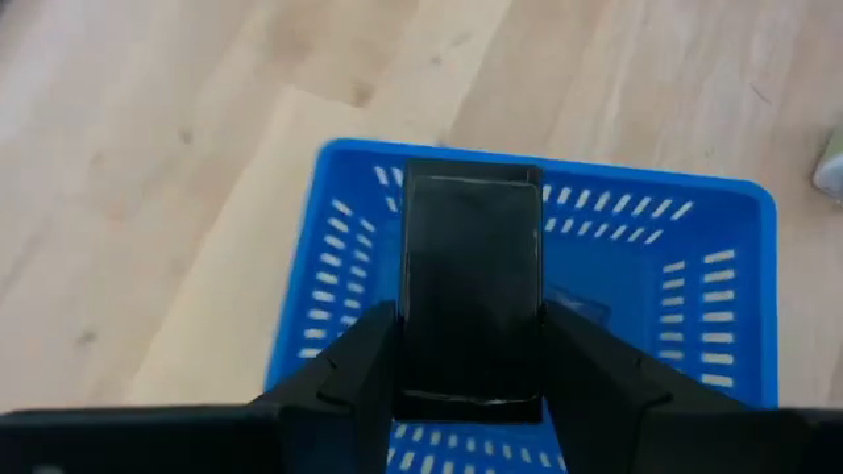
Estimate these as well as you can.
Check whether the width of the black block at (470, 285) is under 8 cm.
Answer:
Yes
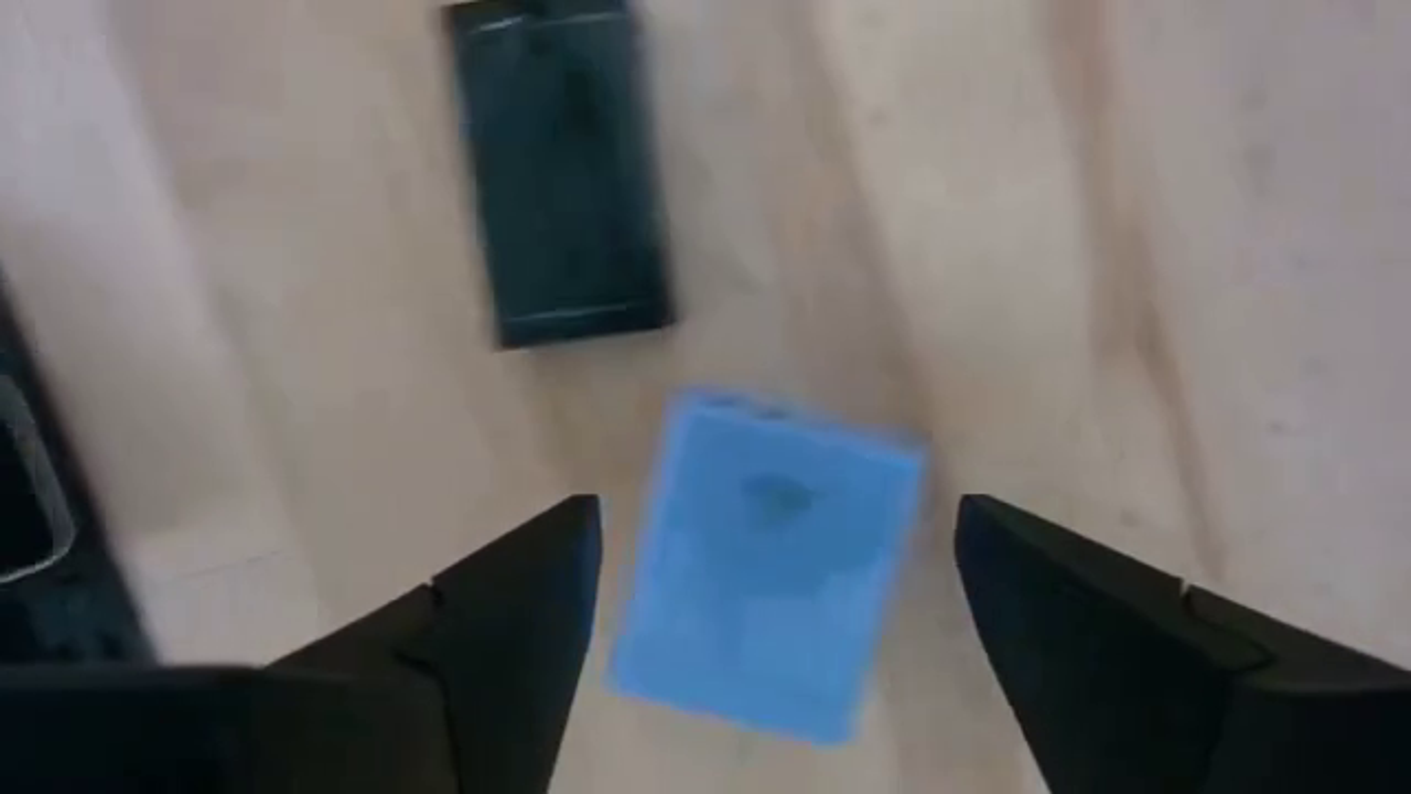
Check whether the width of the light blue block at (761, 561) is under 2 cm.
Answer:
No
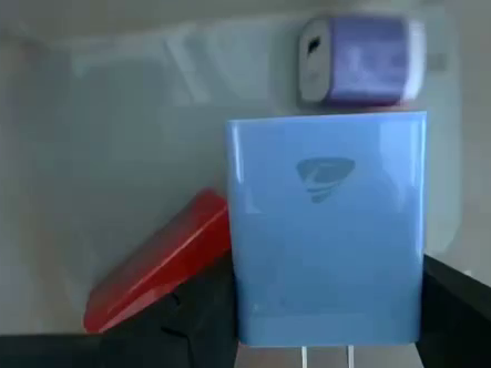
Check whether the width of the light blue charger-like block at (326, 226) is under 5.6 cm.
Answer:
Yes
